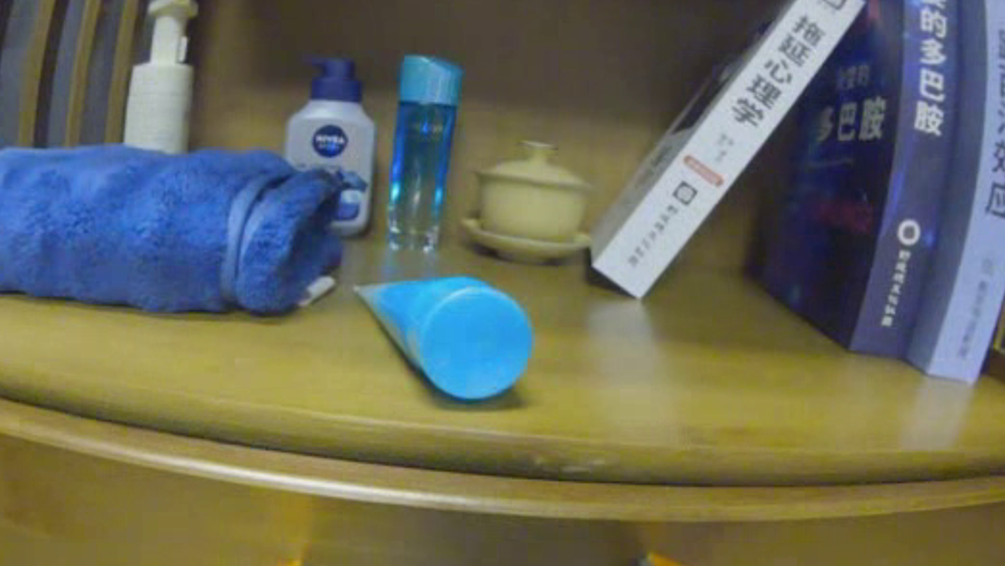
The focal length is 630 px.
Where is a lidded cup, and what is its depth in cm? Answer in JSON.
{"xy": [530, 197], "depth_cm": 36.9}
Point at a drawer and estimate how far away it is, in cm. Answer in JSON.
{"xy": [81, 526], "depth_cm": 13.2}
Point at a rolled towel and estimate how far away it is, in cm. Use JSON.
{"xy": [112, 228], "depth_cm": 18.8}
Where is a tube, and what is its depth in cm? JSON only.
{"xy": [445, 328], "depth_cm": 15.4}
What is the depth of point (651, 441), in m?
0.157
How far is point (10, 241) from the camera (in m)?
0.182
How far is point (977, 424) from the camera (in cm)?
18.8
